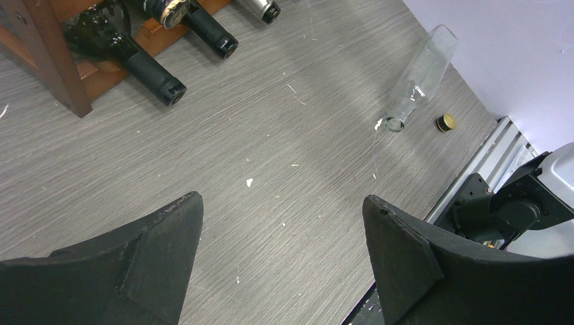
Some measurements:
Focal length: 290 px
Question: After a top-bottom mirror of this image, would the part of the wooden rack @ x=40, y=50 sit in the left or right half?
Answer: left

Question: If this photo were printed as a transparency, would the wooden rack @ x=40, y=50 appear on the left or right when viewed face-up?
Answer: left

Question: Suppose you trimmed away the right half of the picture. Would most of the bottle @ x=197, y=20 remain?
Answer: yes

Question: Suppose the bottle @ x=197, y=20 gets nudged to the left in the picture; would it end up more centred?
Answer: no

